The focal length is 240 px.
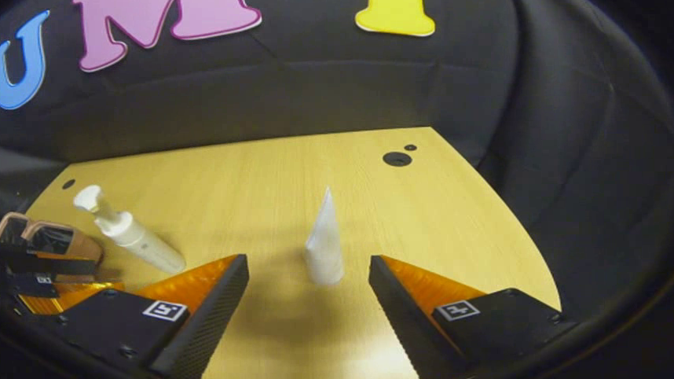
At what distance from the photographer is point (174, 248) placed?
0.901 feet

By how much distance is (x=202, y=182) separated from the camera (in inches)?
15.25

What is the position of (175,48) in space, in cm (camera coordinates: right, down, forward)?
(-28.1, -29.6, 27.3)

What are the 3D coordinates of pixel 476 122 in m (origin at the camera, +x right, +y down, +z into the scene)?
(0.410, -0.210, 0.559)

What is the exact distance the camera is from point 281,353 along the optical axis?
0.18 meters

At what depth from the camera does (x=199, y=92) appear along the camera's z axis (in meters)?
0.37

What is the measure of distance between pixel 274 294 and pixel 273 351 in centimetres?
8.0

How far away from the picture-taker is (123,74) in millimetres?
260

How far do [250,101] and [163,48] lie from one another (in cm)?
23.3

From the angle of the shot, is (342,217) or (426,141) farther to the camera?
(426,141)

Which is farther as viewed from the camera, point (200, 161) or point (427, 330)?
point (200, 161)

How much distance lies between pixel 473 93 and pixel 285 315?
65.4 centimetres

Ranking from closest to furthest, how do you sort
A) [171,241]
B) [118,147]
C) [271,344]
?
[271,344] < [171,241] < [118,147]

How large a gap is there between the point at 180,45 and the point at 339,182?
0.41 metres

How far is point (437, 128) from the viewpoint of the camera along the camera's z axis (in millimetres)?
567

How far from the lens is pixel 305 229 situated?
1.029 ft

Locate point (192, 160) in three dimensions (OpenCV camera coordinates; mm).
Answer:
(-311, -70, 443)

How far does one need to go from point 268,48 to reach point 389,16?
0.795 feet

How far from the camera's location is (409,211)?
0.34m

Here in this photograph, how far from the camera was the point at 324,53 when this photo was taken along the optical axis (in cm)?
36.8

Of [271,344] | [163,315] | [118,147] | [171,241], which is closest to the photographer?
[163,315]

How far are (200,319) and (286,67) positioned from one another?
1.463 ft
